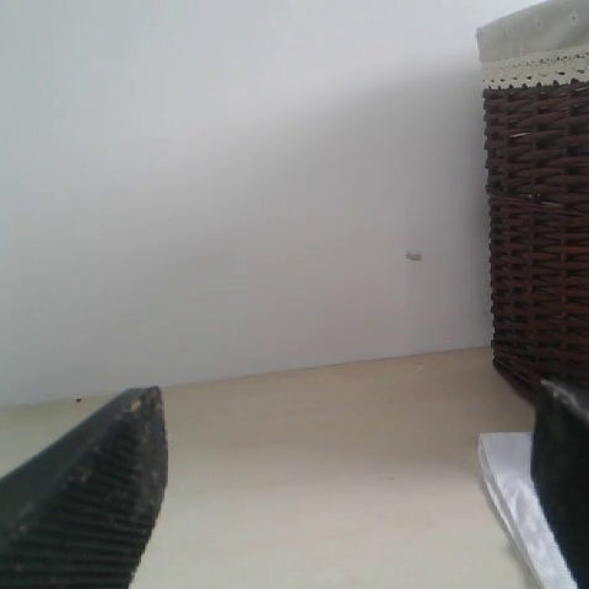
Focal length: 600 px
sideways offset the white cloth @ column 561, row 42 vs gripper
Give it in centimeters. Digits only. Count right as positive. 15.9
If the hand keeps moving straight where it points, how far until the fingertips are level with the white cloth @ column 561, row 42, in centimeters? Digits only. 37.7
